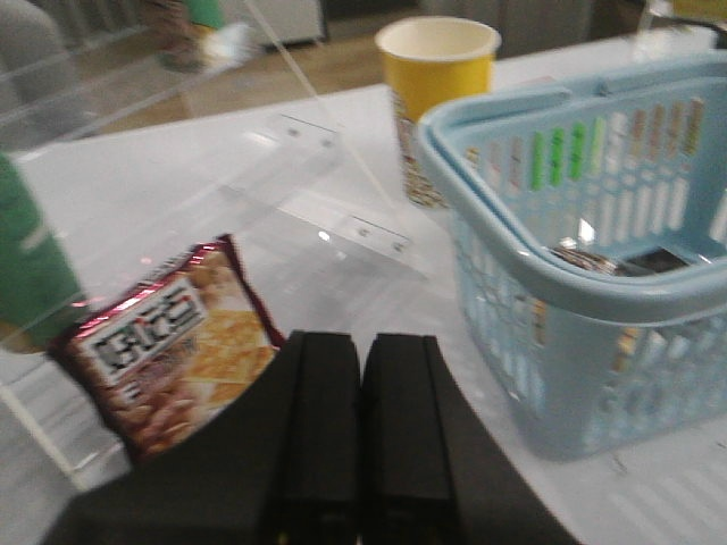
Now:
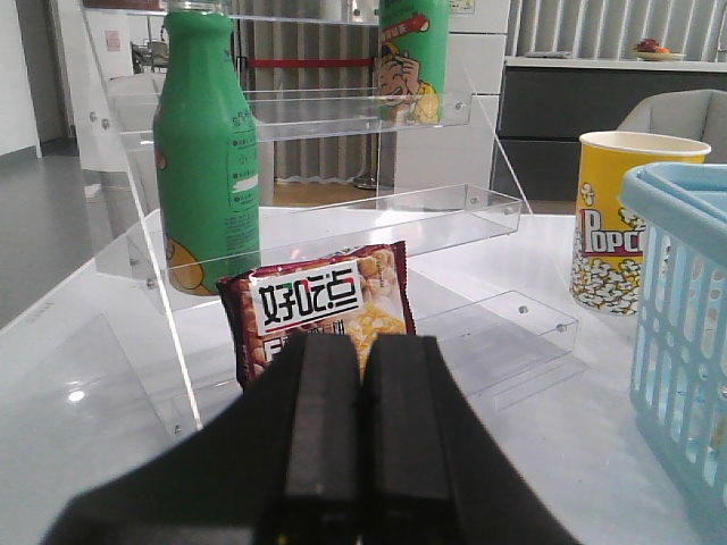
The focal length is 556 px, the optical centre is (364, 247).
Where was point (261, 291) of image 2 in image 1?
[96, 346]
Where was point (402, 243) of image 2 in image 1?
[229, 236]
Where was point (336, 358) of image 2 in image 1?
on the gripper
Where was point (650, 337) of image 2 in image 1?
[465, 272]
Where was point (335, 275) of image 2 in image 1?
[168, 299]
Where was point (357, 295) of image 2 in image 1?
[198, 308]
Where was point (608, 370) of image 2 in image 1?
[443, 278]
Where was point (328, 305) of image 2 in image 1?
[171, 330]
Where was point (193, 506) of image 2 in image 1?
on the gripper
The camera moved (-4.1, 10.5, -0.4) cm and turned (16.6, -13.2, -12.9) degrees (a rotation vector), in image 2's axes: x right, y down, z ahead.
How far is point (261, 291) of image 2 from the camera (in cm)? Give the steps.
Same point in image 1: (96, 346)
Lens distortion: small
With the camera's turn undone = (96, 346) rotated by (-16.6, 13.2, 12.9) degrees = (193, 458)
Disparity in y = 458 - 291 = 167 px
Pixels from centre = 458 - 247 = 211 px
Depth = (focal length · move down - pixels from centre · move ahead) / disparity = (556 · 10.5 - 211 · (-0.4)) / 167 = (5838 - (-84.4)) / 167 = 5922.4 / 167 = 35.5 cm
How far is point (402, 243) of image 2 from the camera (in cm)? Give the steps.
Same point in image 1: (229, 236)
Lens distortion: small
With the camera's turn undone = (229, 236) rotated by (-16.6, 13.2, 12.9) degrees = (345, 382)
Disparity in y = 382 - 243 = 139 px
Pixels from centre = 382 - 247 = 135 px
Depth = (focal length · move down - pixels from centre · move ahead) / disparity = (556 · 10.5 - 135 · (-0.4)) / 139 = (5838 - (-54)) / 139 = 5892 / 139 = 42.4 cm
